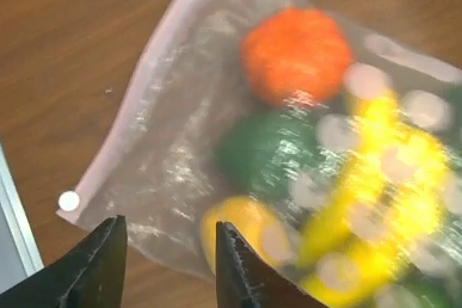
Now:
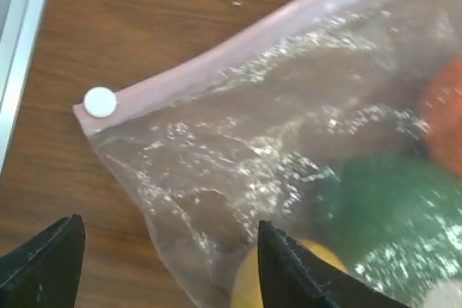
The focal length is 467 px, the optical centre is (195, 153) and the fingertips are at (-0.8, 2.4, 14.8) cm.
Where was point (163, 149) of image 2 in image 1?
[116, 203]
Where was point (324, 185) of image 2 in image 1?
[213, 162]
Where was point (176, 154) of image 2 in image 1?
[126, 201]
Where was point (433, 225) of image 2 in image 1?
[270, 148]
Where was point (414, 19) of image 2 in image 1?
[211, 27]
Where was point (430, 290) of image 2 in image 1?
[289, 183]
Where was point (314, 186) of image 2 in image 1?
[209, 166]
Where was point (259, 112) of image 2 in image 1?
[158, 145]
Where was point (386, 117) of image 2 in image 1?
[226, 98]
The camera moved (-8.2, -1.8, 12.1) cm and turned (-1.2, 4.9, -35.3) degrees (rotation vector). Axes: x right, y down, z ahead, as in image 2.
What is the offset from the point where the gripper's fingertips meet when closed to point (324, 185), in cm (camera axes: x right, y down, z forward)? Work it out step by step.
In image 1: (213, 162)
Lens distortion: small
Corrected for the turn = (213, 162) rotated by (1.2, -4.9, 35.3) degrees = (170, 150)
Shift in x = 170 - 324 = -154 px
Pixels from centre = 170 - 195 = -25 px
Depth = (focal length * move right - pixels from centre * move ahead) / shift = (467 * (-8.2) - (-25) * 12.1) / (-154) = (-3829.4 - (-302.5)) / (-154) = -3526.9 / (-154) = 22.9 cm
Right of the camera = (x - centre x) * depth / focal length = (324 - 195) * 22.9 / 467 = 6.3 cm
Down from the camera = (y - centre y) * depth / focal length = (185 - 153) * 22.9 / 467 = 1.6 cm
Offset = (right, down, depth) - fingertips = (6.3, 1.6, 22.9) - (-0.8, 2.4, 14.8) = (7.1, -0.8, 8.1) cm
Between the fingers? no
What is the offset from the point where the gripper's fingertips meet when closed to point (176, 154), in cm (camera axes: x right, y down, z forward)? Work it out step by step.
In image 1: (126, 201)
Lens distortion: small
Corrected for the turn = (126, 201) rotated by (1.2, -4.9, 35.3) degrees = (75, 131)
Shift in x = 75 - 176 = -101 px
Pixels from centre = 75 - 195 = -120 px
Depth = (focal length * move right - pixels from centre * move ahead) / shift = (467 * (-8.2) - (-120) * 12.1) / (-101) = (-3829.4 - (-1452)) / (-101) = -2377.4 / (-101) = 23.5 cm
Right of the camera = (x - centre x) * depth / focal length = (176 - 195) * 23.5 / 467 = -1.0 cm
Down from the camera = (y - centre y) * depth / focal length = (154 - 153) * 23.5 / 467 = 0.1 cm
Offset = (right, down, depth) - fingertips = (-1.0, 0.1, 23.5) - (-0.8, 2.4, 14.8) = (-0.2, -2.3, 8.7) cm
Between the fingers? no
